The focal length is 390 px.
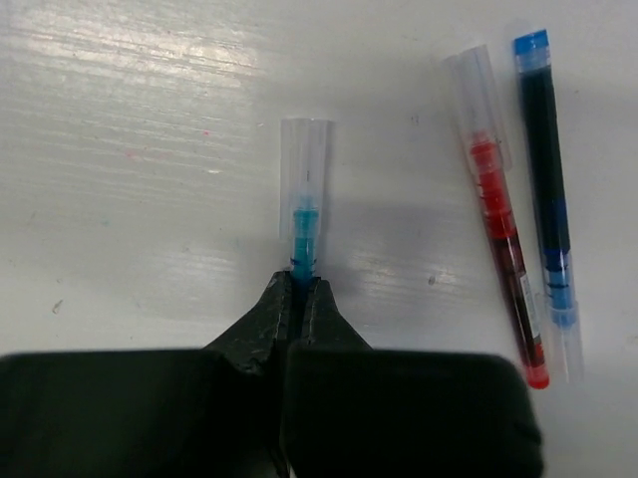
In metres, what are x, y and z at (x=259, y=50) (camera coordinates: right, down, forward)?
(-0.019, -0.061, 0.123)

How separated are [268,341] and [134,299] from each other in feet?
0.289

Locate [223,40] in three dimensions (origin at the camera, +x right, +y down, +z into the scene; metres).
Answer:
(-0.030, -0.063, 0.121)

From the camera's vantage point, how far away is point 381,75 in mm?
128

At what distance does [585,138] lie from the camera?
0.453 ft

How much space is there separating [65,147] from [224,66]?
0.197 feet

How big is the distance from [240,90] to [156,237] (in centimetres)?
6.0

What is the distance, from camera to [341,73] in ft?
0.415

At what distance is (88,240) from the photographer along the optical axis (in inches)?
5.53

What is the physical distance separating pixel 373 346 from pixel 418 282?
33mm

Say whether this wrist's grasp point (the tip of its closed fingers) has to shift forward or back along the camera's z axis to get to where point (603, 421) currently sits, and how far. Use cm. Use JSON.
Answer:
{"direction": "forward", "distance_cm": 3.5}

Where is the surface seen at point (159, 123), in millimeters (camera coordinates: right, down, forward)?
(-53, -39, 129)

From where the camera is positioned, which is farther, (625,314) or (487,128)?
(625,314)

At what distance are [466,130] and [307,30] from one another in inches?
2.45

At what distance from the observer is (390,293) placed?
0.506ft

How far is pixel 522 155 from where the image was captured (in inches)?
5.43

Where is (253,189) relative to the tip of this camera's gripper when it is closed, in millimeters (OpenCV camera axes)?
(-17, -35, -12)

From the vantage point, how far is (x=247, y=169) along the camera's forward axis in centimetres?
13.5

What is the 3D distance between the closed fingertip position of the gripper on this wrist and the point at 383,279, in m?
0.031

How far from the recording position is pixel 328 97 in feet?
0.423

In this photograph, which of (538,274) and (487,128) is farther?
(538,274)

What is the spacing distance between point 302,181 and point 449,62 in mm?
62

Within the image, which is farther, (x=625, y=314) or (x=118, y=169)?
(x=625, y=314)

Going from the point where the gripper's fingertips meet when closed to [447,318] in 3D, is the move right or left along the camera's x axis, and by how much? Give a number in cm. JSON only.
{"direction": "right", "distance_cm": 5.8}

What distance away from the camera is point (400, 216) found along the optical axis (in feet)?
0.473
